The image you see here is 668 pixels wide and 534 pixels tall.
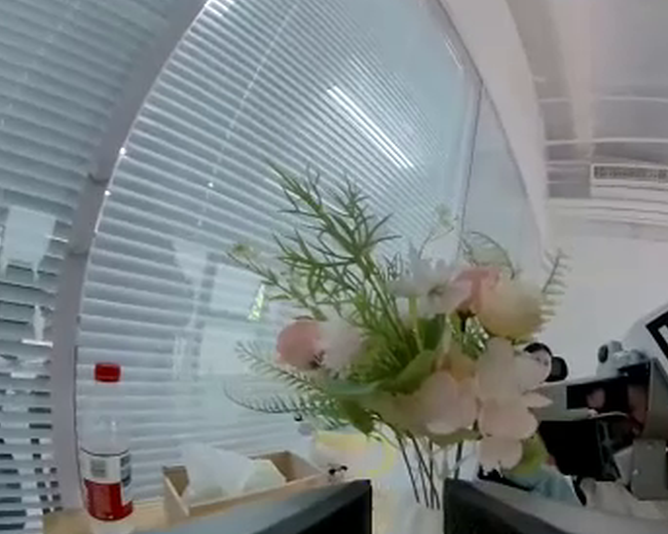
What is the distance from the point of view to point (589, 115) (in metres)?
1.98

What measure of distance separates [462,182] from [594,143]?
88.34 inches

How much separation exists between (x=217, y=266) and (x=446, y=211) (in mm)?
829

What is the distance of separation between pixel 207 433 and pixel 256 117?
56.6 centimetres

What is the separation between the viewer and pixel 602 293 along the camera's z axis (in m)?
2.08

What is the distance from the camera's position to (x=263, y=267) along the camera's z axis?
56.1 centimetres

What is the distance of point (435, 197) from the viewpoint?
99.6cm

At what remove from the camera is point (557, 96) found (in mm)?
2029

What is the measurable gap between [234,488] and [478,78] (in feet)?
5.75

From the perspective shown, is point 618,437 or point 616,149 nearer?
point 618,437

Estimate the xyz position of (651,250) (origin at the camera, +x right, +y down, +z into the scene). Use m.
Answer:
(3.026, -0.374, 1.890)

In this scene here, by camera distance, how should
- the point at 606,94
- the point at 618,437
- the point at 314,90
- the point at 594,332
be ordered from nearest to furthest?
1. the point at 618,437
2. the point at 314,90
3. the point at 606,94
4. the point at 594,332

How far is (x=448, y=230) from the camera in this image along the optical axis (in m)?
1.05

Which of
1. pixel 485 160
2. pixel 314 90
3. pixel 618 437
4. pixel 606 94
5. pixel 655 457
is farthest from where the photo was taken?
pixel 606 94

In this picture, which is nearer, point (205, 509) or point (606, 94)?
point (205, 509)

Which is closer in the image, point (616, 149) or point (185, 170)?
point (185, 170)

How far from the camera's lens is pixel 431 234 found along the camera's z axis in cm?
96.9

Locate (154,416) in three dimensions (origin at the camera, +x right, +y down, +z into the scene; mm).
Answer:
(-291, 213, 406)

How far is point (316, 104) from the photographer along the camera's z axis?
0.65m

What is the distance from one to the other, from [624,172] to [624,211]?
40.2 centimetres

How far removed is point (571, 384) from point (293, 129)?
63.6 centimetres

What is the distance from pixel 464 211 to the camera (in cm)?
115.8

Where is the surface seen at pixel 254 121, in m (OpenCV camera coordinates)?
(-0.152, -0.269, 0.553)
